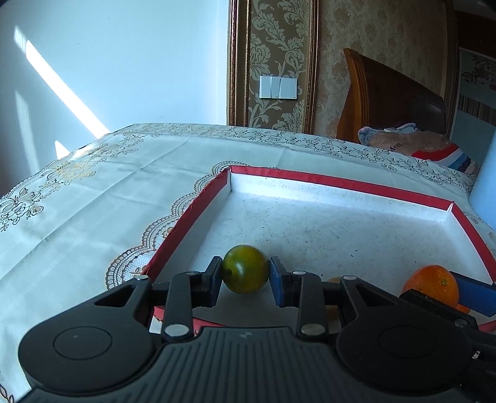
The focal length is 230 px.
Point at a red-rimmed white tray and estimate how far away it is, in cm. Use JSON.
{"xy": [341, 183], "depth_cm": 25.7}
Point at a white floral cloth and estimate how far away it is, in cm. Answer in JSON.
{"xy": [93, 201], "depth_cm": 26.4}
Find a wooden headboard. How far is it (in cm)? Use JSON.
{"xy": [387, 102], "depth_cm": 107.5}
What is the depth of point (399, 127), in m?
1.162
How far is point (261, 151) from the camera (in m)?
0.420
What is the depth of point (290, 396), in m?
0.037
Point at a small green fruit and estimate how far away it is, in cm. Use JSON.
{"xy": [245, 269], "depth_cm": 13.5}
